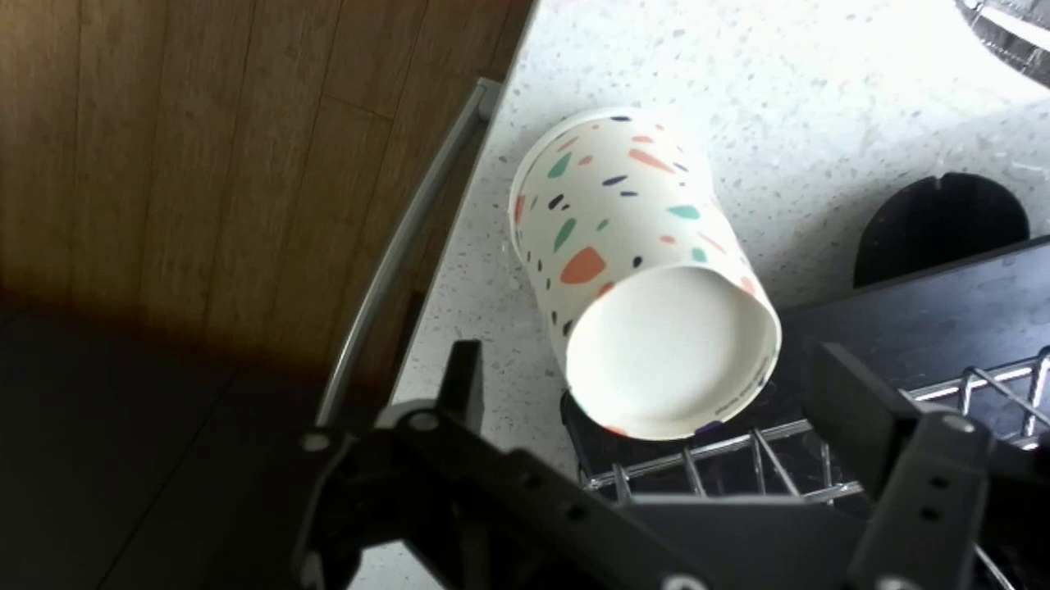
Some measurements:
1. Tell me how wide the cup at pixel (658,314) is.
6.2 cm
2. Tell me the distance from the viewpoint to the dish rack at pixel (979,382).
21.4 cm
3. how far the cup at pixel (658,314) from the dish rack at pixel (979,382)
13.4 cm
